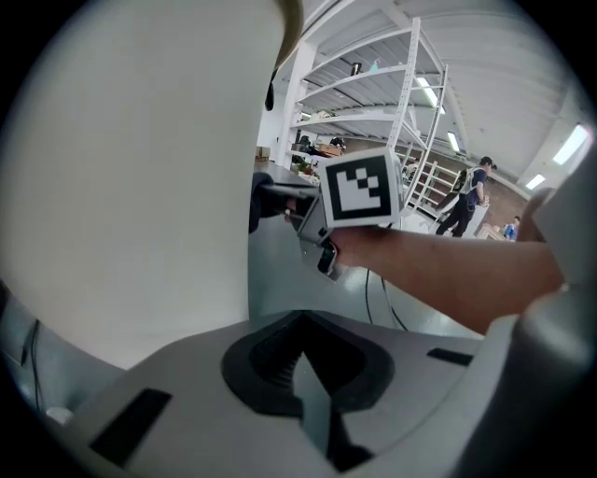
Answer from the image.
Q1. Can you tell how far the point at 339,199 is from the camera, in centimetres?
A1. about 12.0 centimetres

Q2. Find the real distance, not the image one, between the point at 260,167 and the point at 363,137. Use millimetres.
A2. about 1446 millimetres

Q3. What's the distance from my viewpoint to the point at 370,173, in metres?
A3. about 0.099 metres

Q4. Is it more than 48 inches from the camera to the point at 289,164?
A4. yes

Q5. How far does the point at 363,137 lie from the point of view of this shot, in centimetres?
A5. about 144.7 centimetres

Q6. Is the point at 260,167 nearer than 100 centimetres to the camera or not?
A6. no

